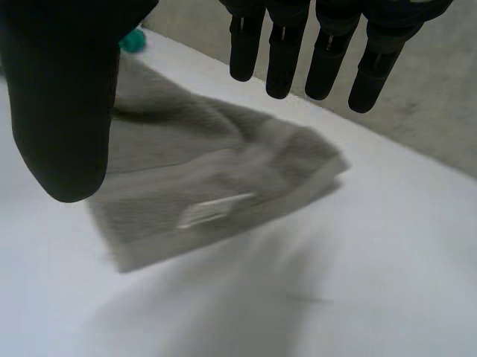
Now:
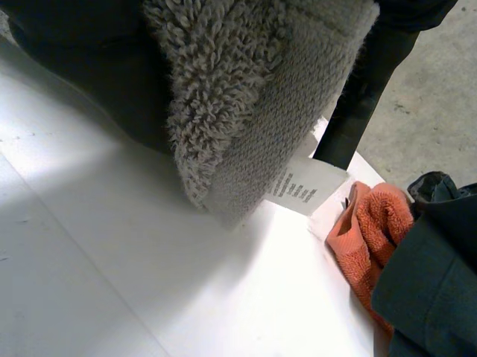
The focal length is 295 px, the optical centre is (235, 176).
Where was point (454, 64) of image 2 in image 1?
out of view
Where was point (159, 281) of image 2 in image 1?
out of view
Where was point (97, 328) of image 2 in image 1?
out of view
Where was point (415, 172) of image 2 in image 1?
out of view
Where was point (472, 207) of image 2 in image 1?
out of view
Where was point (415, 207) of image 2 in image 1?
out of view
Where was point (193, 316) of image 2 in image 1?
out of view
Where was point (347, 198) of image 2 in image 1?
out of view
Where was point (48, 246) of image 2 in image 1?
out of view
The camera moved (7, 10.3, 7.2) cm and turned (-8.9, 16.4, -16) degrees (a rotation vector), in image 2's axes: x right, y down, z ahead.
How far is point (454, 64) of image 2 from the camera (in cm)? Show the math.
In image 1: out of view, so can't triangulate
Depth: about 47.6 cm
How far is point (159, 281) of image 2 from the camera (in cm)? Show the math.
In image 1: out of view, so can't triangulate
Depth: about 12.9 cm
